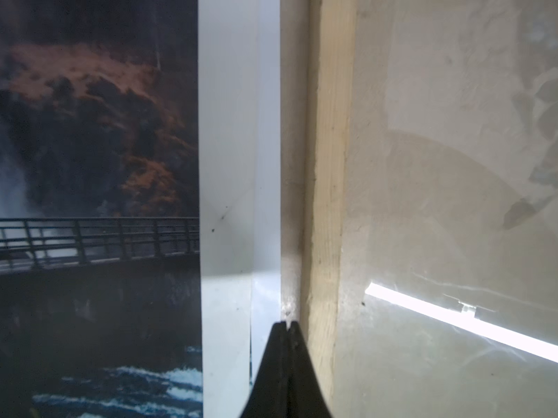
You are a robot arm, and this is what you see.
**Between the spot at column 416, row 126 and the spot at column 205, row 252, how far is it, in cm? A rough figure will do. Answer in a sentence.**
The spot at column 416, row 126 lies at a distance from the spot at column 205, row 252 of about 12 centimetres.

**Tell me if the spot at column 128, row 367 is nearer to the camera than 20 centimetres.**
Yep

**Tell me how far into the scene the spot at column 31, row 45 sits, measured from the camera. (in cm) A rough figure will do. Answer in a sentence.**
From the viewpoint of this photo, the spot at column 31, row 45 is 10 centimetres away.

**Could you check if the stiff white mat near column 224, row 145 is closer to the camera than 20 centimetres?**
Yep

